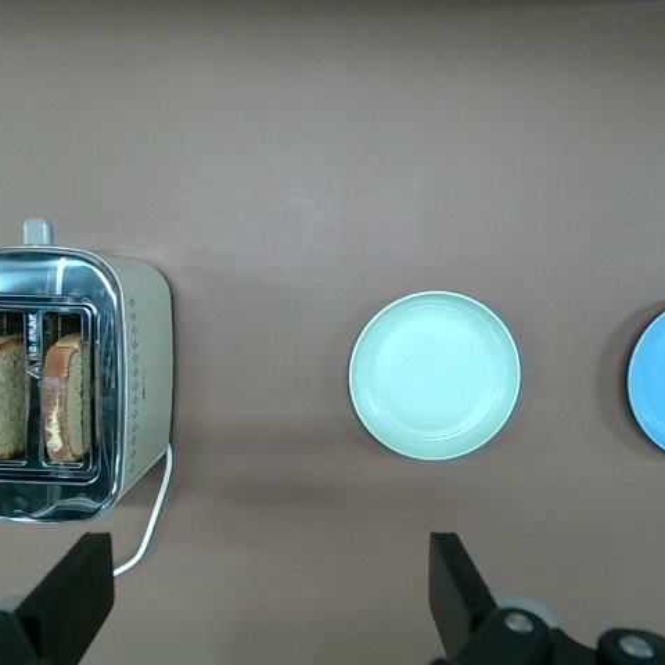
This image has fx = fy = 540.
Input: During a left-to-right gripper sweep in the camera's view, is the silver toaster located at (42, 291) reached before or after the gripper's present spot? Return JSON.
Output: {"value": "before"}
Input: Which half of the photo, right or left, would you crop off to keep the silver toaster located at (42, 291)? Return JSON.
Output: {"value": "right"}
